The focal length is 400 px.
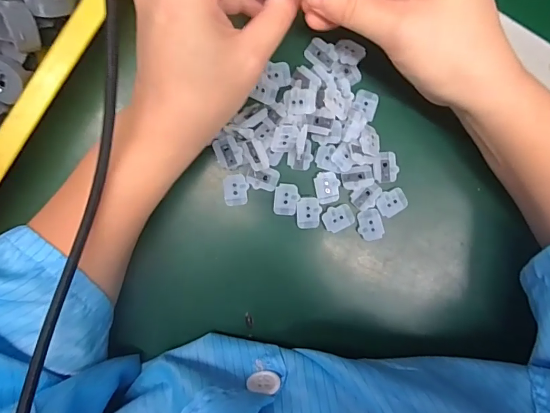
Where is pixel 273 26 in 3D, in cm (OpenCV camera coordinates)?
(0.0, -9.8, 21.6)

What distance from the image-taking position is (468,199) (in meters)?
0.288

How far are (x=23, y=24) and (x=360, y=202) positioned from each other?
0.740 feet

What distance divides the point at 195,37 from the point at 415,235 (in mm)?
198

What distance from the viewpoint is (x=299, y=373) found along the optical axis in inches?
9.84

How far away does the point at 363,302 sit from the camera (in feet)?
0.941

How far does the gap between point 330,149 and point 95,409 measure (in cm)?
21.2

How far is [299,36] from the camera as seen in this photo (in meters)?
0.277

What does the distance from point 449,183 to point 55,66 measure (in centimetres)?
26.7

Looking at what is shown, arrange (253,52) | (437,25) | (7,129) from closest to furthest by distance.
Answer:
(437,25) < (253,52) < (7,129)

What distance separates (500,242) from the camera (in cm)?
28.8

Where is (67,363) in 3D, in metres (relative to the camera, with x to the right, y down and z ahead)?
(-0.115, 0.087, 0.230)

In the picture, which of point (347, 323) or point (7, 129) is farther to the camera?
point (347, 323)

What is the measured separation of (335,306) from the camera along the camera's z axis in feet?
0.941

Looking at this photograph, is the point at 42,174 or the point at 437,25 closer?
the point at 437,25

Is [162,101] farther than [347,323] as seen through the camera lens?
No

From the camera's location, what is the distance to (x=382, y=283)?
28.7 centimetres

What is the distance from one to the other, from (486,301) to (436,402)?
0.118m

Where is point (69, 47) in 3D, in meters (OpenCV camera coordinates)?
(-0.119, -0.093, 0.236)

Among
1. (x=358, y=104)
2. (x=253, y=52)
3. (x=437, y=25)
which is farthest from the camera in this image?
(x=358, y=104)

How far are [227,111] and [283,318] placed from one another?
152mm

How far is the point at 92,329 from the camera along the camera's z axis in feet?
0.781

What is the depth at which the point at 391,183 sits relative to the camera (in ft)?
0.929
